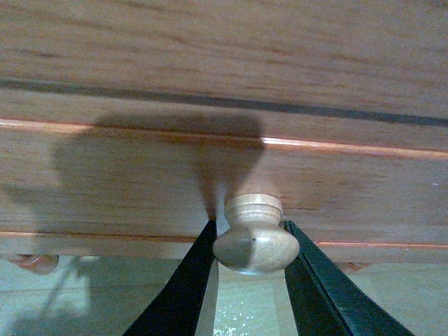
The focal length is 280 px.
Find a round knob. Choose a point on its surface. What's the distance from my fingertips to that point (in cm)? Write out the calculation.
Where the fingertips would meet: pixel (248, 230), depth: about 10.2 cm
Round knob: pixel (257, 245), depth: about 7.0 cm
Ahead = object depth - fingertip depth = 7.0 - 10.2 = -3.2 cm
Right of the fingertips: about -0.1 cm
Down from the fingertips: about -0.3 cm
Straight-line distance = sqrt(ahead^2 + right^2 + down^2) = sqrt((-3.2)^2 + (-0.1)^2 + (-0.3)^2) = 3.2 cm
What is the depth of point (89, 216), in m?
0.09
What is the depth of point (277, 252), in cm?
7.2
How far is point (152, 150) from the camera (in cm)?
6.0
